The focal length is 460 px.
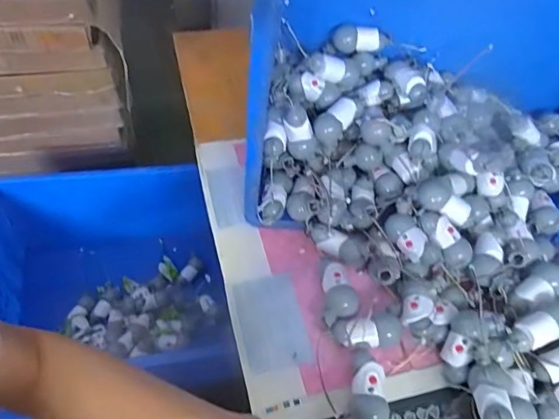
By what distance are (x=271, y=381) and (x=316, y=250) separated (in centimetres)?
16.5

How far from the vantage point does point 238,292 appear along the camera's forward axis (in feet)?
1.77

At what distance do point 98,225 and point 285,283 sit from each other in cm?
62.4

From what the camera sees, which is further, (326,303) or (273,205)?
(273,205)

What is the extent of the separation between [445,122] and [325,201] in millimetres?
195

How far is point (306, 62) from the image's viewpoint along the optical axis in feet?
1.93

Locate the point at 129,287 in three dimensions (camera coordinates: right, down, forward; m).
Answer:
(-0.327, 0.171, 1.012)

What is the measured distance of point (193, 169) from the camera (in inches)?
37.80

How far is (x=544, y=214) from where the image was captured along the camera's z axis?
59.3 cm

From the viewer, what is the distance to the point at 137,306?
36.46 inches

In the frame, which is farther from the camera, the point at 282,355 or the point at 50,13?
the point at 50,13

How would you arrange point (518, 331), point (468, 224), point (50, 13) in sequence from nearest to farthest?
point (518, 331)
point (468, 224)
point (50, 13)

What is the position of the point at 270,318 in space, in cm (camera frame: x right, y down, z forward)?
(-1.0, 12.0, 51.3)

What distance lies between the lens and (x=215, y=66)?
79.8 cm

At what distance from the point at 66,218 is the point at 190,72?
42.5cm

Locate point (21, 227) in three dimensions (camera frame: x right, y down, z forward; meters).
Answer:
(-0.522, 0.037, 0.939)

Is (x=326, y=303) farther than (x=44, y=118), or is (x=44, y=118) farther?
(x=44, y=118)

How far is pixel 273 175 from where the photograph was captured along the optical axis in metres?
0.58

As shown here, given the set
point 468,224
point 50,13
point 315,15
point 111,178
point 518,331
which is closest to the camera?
point 518,331

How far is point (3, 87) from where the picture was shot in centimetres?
91.8

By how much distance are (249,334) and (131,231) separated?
0.63 meters

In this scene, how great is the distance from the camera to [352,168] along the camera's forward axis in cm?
60.0

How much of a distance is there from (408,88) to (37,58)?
70.3cm
